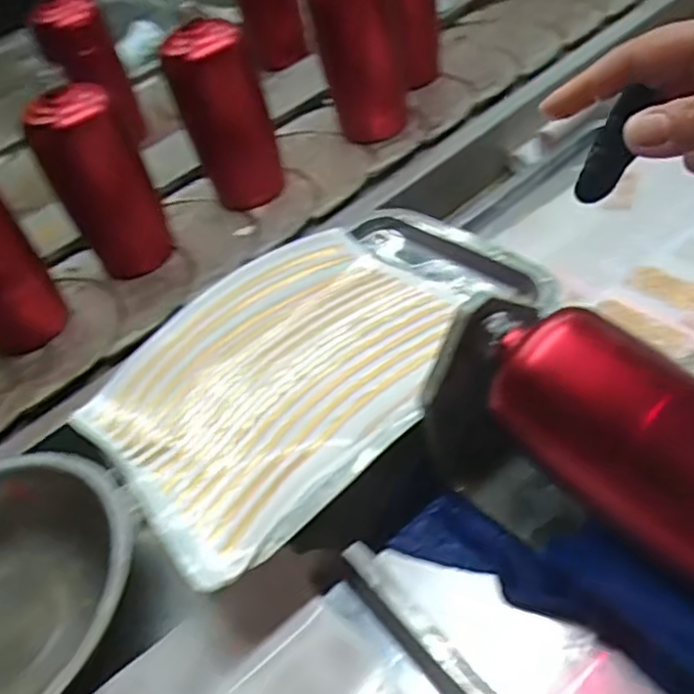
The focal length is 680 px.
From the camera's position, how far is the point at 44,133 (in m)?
0.56

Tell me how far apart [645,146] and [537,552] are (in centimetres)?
22.9

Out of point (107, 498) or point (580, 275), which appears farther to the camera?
point (580, 275)

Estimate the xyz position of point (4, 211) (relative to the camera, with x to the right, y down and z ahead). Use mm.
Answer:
(-284, -112, 562)

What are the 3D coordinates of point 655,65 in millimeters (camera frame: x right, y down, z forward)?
(131, -119, 288)

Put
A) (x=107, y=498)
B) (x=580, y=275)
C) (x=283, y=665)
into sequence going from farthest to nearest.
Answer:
(x=580, y=275)
(x=107, y=498)
(x=283, y=665)

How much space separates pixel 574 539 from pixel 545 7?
728mm

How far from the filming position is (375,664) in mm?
373

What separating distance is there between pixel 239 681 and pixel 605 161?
336 millimetres

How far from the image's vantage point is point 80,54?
30.96 inches

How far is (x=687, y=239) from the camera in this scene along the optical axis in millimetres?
542

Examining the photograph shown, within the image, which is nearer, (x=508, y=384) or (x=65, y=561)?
(x=508, y=384)

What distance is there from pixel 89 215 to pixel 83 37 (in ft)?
0.91

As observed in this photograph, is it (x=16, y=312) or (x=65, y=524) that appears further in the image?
(x=16, y=312)

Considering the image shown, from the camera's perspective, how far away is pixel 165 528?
0.40 m

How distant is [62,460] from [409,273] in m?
0.29

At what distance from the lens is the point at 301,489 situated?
0.39 m

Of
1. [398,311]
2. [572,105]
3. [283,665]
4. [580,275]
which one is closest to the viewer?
[572,105]

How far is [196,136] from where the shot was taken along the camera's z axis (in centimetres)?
66.8

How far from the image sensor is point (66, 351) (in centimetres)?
59.2

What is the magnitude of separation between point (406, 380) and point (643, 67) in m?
0.23

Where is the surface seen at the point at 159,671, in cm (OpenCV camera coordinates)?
(-10.7, 18.5, 38.8)

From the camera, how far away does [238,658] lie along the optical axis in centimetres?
38.9
